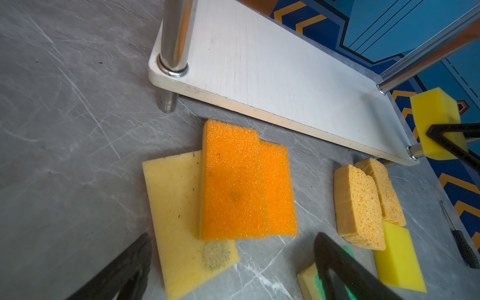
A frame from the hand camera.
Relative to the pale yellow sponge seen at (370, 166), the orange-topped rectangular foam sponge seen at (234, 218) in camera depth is closer.
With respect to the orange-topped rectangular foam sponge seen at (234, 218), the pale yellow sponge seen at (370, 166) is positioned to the right in the frame.
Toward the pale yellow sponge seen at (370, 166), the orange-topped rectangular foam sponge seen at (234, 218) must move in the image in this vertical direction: up.
